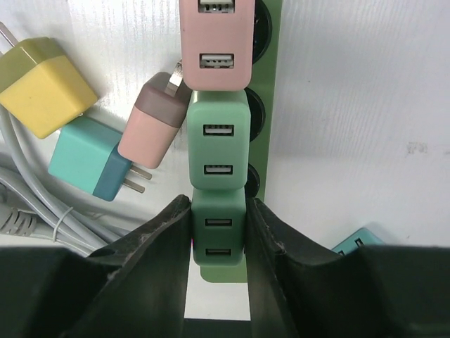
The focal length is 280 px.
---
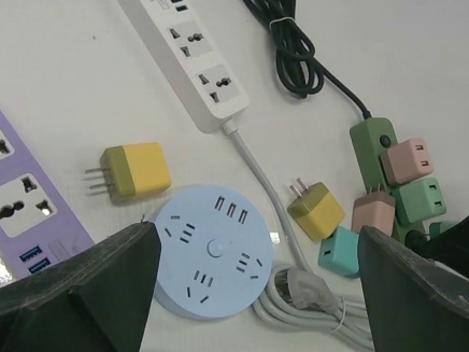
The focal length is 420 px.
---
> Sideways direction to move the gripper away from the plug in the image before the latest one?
Right
